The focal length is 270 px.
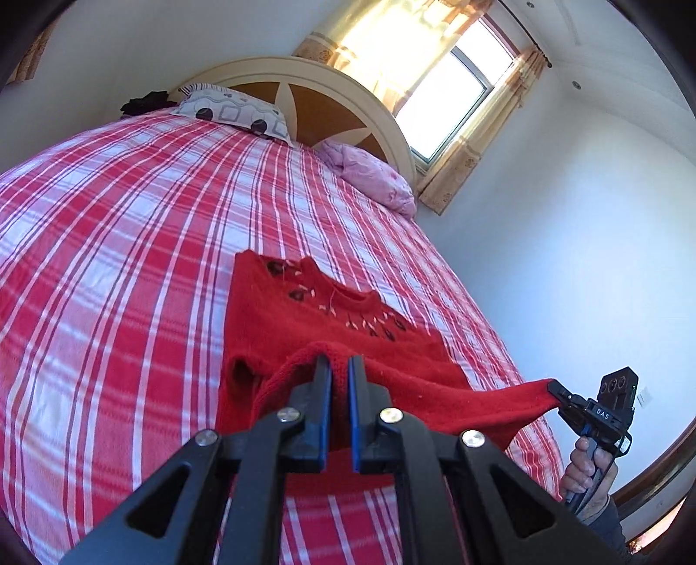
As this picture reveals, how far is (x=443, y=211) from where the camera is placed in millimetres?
1986

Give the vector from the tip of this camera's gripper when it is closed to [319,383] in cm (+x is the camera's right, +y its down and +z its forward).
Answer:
(-0.8, -0.2, -3.4)

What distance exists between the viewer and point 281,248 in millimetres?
435

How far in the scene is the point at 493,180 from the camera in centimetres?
187.5

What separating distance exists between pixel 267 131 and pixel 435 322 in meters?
1.092

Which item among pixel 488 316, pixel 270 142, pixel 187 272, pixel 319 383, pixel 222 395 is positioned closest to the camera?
pixel 319 383

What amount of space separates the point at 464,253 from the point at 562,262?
0.895 meters

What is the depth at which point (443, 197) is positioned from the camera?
1.817 metres

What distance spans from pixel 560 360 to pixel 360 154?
1.752 metres

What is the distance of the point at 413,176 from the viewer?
5.623 feet

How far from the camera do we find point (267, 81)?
114.7cm

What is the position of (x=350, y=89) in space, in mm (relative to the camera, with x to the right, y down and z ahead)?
(64, -1261, 1261)

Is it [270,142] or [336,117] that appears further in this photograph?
[336,117]

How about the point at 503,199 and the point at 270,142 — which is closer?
the point at 270,142

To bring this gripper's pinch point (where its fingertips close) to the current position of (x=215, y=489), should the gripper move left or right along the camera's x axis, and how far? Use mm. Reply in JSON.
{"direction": "left", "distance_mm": 33}

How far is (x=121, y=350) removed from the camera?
0.174 meters

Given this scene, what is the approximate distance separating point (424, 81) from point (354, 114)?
61.4cm

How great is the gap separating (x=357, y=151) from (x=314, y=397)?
1.480 m

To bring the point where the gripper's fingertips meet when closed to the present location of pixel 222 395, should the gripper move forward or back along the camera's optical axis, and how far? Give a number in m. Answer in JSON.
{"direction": "forward", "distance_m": 0.071}

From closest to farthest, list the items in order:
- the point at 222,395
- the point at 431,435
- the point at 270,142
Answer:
the point at 431,435 → the point at 222,395 → the point at 270,142

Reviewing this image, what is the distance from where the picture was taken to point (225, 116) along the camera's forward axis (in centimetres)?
87.7

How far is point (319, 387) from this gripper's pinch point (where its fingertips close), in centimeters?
3.8

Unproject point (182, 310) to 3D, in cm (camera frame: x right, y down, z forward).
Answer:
(-16.9, 1.5, 24.8)

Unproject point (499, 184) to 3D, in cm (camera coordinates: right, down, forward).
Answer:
(140.7, -99.3, 190.0)

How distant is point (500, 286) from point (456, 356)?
1.569 m

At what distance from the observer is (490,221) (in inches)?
76.54

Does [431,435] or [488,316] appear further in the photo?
[488,316]
